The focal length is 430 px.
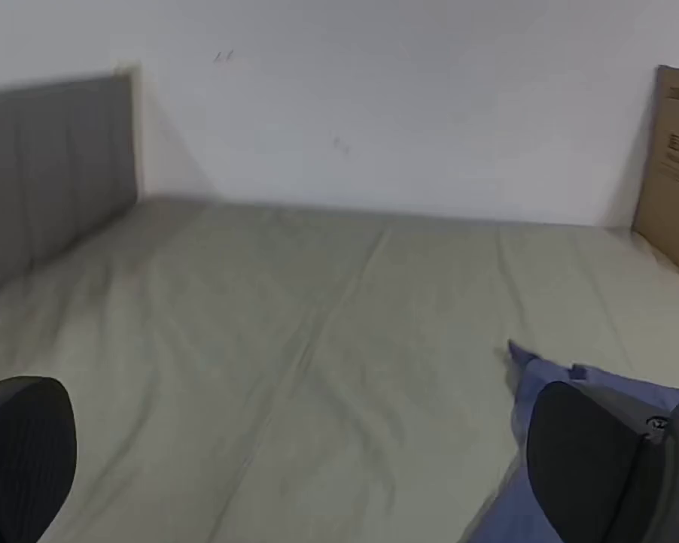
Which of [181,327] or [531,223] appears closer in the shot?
[181,327]

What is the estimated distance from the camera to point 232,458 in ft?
1.415

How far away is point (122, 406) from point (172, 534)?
0.188m

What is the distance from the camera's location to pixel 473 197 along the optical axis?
1.134 m

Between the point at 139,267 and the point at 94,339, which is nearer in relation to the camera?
the point at 94,339

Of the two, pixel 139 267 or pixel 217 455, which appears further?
pixel 139 267

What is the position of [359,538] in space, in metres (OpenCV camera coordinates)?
(0.023, 0.253, 0.359)

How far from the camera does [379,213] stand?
1144mm

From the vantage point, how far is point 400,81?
1009 millimetres

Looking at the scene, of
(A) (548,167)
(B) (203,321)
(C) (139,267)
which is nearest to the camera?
(B) (203,321)

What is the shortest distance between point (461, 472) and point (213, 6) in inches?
44.93

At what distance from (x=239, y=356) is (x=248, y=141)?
0.713 meters

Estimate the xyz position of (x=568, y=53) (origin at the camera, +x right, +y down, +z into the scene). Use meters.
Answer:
(0.628, -0.542, 0.936)

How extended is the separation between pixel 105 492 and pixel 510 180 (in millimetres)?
1123

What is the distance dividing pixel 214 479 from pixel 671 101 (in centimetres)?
132.9

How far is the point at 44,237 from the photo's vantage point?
740 millimetres

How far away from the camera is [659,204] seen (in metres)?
0.999

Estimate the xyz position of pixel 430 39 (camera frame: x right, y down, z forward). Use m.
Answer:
(0.241, -0.572, 0.953)

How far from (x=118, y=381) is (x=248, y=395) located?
173mm

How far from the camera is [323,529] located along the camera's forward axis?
0.367m

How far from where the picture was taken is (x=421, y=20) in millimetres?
931

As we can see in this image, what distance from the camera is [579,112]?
100.7 centimetres

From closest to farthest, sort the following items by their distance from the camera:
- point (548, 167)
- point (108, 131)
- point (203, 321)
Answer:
1. point (203, 321)
2. point (108, 131)
3. point (548, 167)
